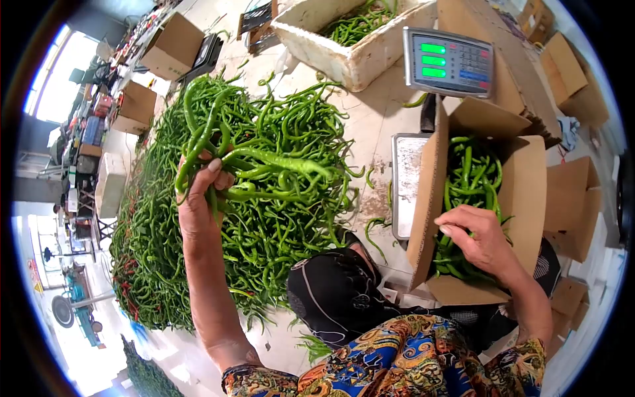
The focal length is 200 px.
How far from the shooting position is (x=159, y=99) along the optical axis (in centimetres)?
100.9

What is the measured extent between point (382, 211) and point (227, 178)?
1.791 feet

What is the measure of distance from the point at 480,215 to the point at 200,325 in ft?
1.442

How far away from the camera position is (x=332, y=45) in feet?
1.556

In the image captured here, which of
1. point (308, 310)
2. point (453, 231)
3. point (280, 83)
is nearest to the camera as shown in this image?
point (453, 231)

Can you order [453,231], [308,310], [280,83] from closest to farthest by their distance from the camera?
[453,231]
[308,310]
[280,83]

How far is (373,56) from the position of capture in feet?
1.728

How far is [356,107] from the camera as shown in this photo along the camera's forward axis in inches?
27.61

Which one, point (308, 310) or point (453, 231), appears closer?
point (453, 231)

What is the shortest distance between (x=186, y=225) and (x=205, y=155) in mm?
93

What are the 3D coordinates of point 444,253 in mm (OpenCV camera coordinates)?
(255, 113, 364)

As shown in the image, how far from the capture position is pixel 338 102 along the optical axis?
2.347ft

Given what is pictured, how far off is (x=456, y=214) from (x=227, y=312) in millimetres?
374

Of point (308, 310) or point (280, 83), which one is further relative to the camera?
point (280, 83)

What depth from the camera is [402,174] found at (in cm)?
57.7

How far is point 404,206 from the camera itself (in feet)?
1.880

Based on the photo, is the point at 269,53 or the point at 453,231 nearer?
the point at 453,231

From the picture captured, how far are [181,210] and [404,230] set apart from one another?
1.826 feet

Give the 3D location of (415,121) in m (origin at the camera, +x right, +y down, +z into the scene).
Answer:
(0.342, -0.293, 0.656)

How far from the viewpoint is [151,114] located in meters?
0.955

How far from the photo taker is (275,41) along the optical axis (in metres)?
0.828

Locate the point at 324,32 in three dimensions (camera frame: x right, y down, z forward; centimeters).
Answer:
(0.4, -77.4, 69.4)

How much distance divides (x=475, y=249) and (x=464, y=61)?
0.411 meters
